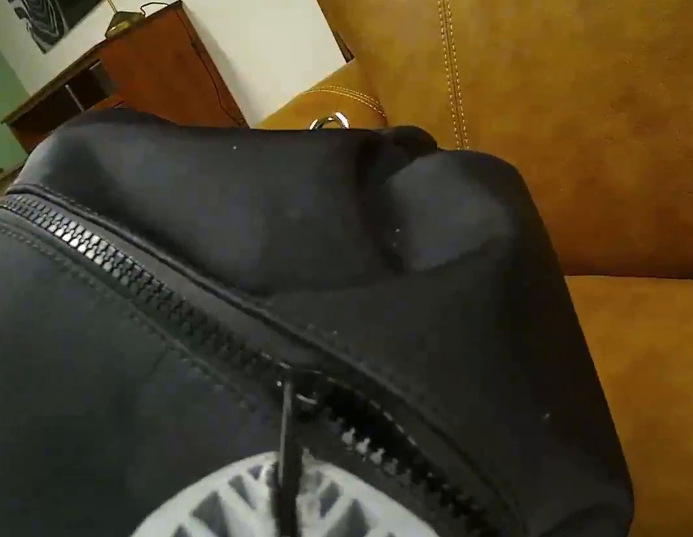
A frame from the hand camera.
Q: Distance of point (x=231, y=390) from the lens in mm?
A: approx. 128 millimetres
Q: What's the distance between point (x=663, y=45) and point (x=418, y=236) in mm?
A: approx. 353 millimetres
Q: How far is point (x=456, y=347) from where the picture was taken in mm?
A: approx. 144 millimetres
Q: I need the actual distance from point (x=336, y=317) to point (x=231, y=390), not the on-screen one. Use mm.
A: approx. 30 millimetres
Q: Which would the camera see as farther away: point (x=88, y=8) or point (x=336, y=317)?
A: point (x=88, y=8)
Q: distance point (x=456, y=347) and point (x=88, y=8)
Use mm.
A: approx. 3476 millimetres
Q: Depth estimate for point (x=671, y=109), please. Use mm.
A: approx. 437 millimetres
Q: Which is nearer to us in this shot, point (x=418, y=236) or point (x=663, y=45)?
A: point (x=418, y=236)
